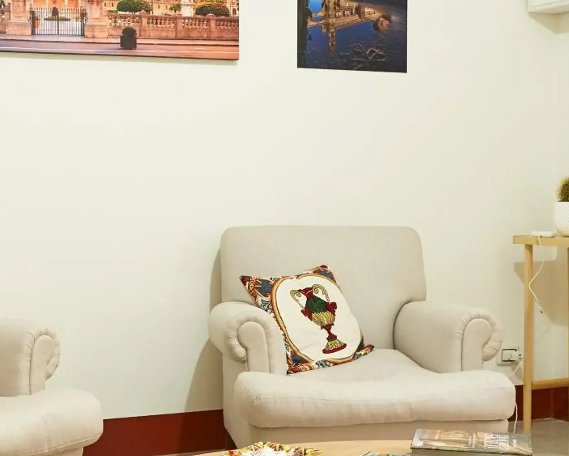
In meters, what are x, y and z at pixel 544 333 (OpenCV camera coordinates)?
(1.17, 0.48, 5.21)

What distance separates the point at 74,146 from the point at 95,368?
857 millimetres

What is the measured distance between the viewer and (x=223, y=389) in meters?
4.35

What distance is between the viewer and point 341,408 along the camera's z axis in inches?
136

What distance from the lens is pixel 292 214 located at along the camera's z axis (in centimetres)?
465

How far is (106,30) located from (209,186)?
73 centimetres

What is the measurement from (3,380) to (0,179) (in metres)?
1.10

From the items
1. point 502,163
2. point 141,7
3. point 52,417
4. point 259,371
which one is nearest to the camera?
point 52,417

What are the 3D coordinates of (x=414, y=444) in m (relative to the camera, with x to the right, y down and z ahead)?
(0.31, 0.53, 2.74)

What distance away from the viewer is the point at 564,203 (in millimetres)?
4749

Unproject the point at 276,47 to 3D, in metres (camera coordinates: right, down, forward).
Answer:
(-0.03, -0.74, 4.61)

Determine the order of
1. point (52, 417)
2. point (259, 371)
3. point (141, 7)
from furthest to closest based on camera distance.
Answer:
point (141, 7) > point (259, 371) > point (52, 417)

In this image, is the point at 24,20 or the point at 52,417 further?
the point at 24,20

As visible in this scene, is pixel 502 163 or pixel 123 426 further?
pixel 502 163

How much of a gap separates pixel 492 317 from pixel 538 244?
3.31 ft

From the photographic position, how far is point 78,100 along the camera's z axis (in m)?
4.21

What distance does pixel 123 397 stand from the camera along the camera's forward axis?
4.30 meters

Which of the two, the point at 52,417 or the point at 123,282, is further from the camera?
the point at 123,282

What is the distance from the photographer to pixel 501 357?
511cm

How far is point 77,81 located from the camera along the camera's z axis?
4209 millimetres

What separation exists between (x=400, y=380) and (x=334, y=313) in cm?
46

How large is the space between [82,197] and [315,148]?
3.42ft

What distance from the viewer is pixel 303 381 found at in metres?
3.53
